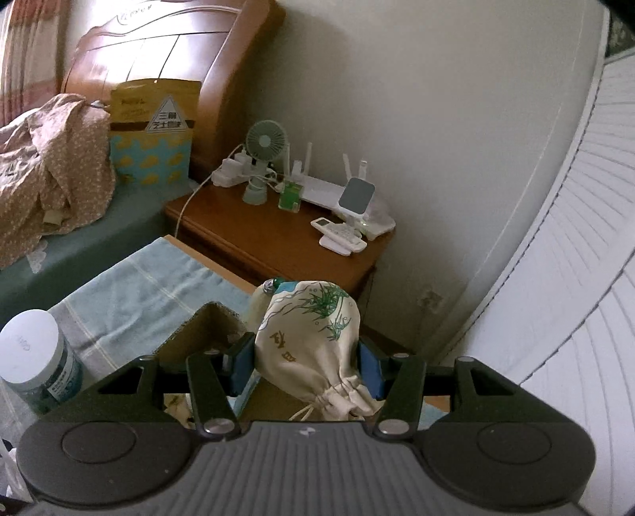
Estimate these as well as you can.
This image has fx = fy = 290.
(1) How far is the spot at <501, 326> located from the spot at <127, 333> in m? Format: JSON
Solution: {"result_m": 0.683}
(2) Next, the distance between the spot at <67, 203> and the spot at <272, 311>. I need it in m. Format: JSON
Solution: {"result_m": 0.754}
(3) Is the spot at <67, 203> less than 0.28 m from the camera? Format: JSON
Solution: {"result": false}
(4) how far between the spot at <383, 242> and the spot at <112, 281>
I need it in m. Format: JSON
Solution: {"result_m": 0.614}
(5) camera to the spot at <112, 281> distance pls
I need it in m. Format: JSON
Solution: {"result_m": 0.369}
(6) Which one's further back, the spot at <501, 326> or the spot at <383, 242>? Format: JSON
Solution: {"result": "spot at <383, 242>"}
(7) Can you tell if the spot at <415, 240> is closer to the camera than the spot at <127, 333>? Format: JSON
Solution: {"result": false}
